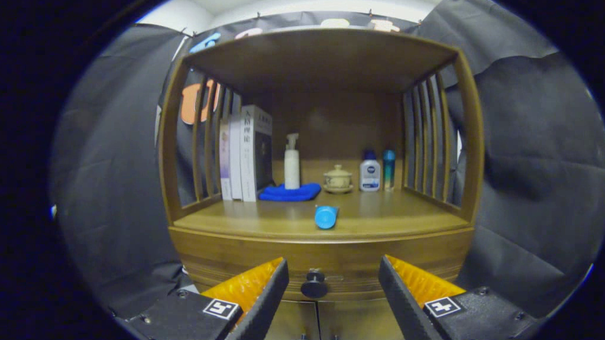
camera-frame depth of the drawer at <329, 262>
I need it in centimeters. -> Depth: 23.4cm.
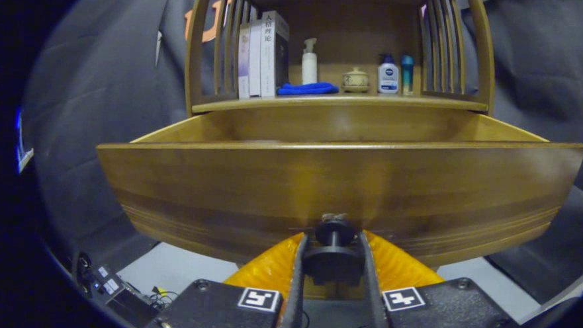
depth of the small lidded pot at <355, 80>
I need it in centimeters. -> Depth: 50.5cm.
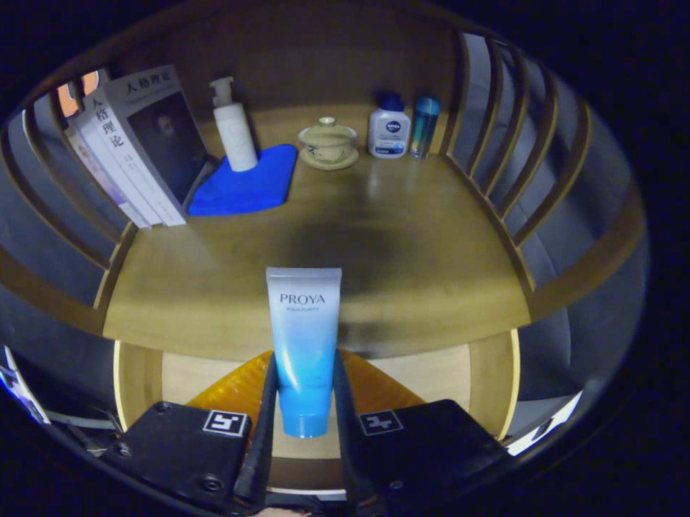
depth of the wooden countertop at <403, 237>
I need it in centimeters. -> Depth: 24.9cm.
